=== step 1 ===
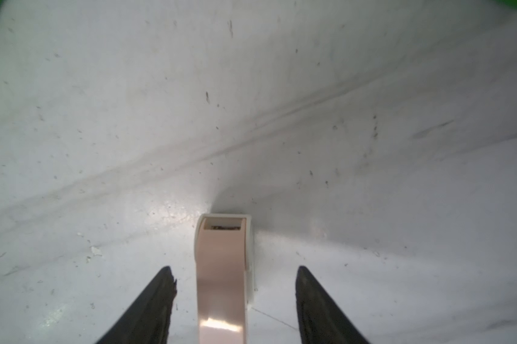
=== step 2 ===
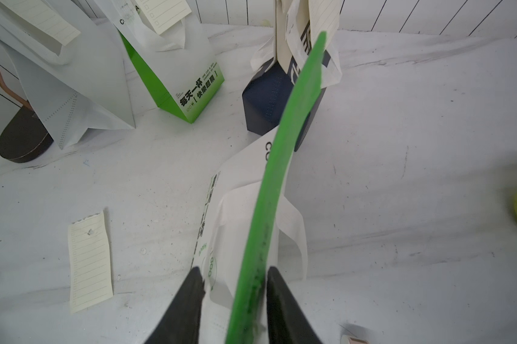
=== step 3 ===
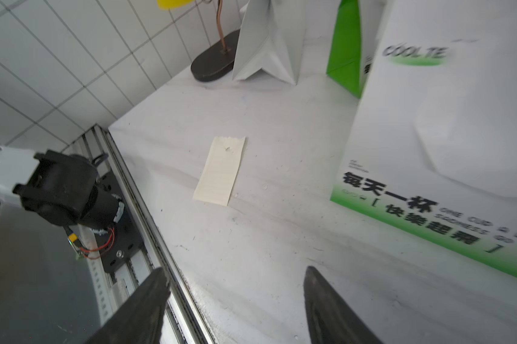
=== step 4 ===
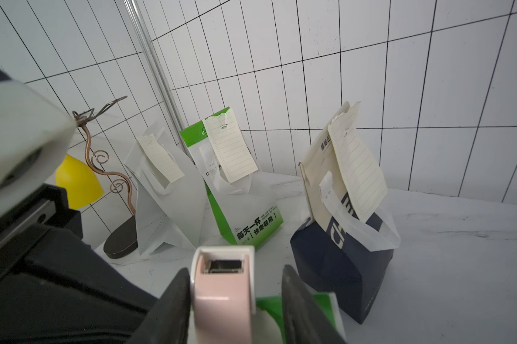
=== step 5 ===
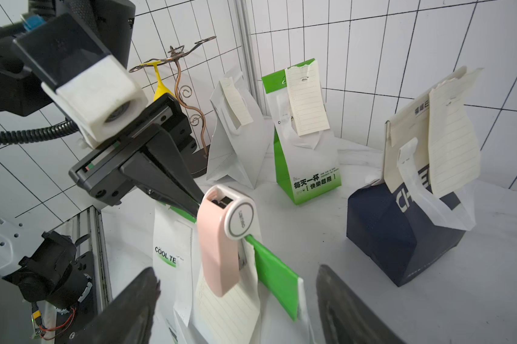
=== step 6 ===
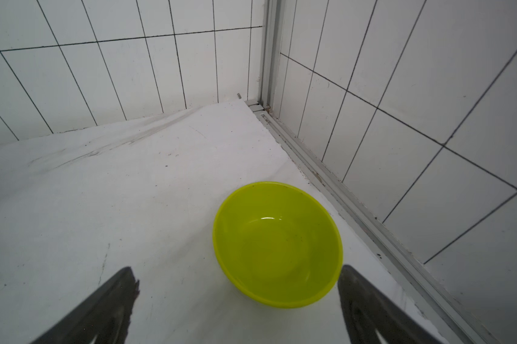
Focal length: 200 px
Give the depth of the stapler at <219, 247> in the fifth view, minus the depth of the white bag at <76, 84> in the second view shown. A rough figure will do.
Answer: -0.19 m
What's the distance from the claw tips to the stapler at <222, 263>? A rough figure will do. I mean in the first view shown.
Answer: Around 0.01 m
